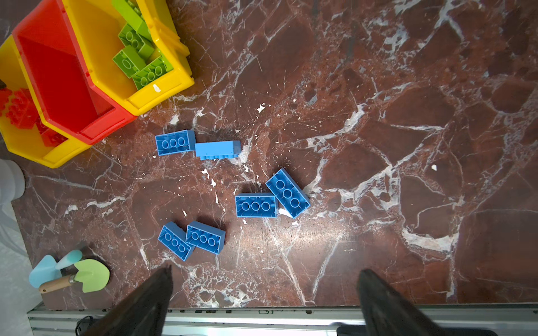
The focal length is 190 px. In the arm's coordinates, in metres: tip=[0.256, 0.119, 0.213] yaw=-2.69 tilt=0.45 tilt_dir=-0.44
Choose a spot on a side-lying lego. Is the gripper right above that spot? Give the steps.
Side-lying lego: at (204, 236)
Going straight down, the gripper lands at: (297, 190)
Gap right in the picture: about -0.152 m
Gap up in the picture: about -0.083 m
Picture right, in the arm's axes = (cos(yaw), sin(yaw)) = (cos(-2.69), sin(-2.69)) = (-0.900, -0.436)
Picture up, in the arm's axes = (-sin(yaw), cos(yaw)) = (0.436, -0.900)
Move = gap right * picture right + gap up * picture up = -0.152 * (-0.900, -0.436) + (-0.083) * (0.436, -0.900) = (0.101, 0.141) m
Target = tip + move = (0.256, 0.119) + (0.101, 0.141) = (0.357, 0.260) m
Distance to move = sqrt(0.101^2 + 0.141^2) = 0.173 m
Lined up (within 0.02 m)? 0.173 >= 0.02, so no
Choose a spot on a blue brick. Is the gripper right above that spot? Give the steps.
Blue brick: at (282, 186)
Going straight down, the gripper lands at: (297, 190)
Gap right in the picture: about -0.022 m
Gap up in the picture: about 0.004 m
Picture right, in the arm's axes = (cos(yaw), sin(yaw)) = (cos(-2.69), sin(-2.69)) = (-0.900, -0.436)
Picture up, in the arm's axes = (-sin(yaw), cos(yaw)) = (0.436, -0.900)
Move = gap right * picture right + gap up * picture up = -0.022 * (-0.900, -0.436) + 0.004 * (0.436, -0.900) = (0.022, 0.006) m
Target = tip + move = (0.256, 0.119) + (0.022, 0.006) = (0.278, 0.125) m
Distance to move = sqrt(0.022^2 + 0.006^2) = 0.023 m
Lined up (within 0.02 m)? 0.023 >= 0.02, so no
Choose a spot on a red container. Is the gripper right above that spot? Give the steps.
Red container: at (77, 109)
Going straight down, the gripper lands at: (297, 190)
Gap right in the picture: about -0.395 m
Gap up in the picture: about 0.121 m
Picture right, in the arm's axes = (cos(yaw), sin(yaw)) = (cos(-2.69), sin(-2.69)) = (-0.900, -0.436)
Picture up, in the arm's axes = (-sin(yaw), cos(yaw)) = (0.436, -0.900)
Move = gap right * picture right + gap up * picture up = -0.395 * (-0.900, -0.436) + 0.121 * (0.436, -0.900) = (0.408, 0.063) m
Target = tip + move = (0.256, 0.119) + (0.408, 0.063) = (0.664, 0.182) m
Distance to move = sqrt(0.408^2 + 0.063^2) = 0.413 m
Lined up (within 0.02 m)? 0.413 >= 0.02, so no
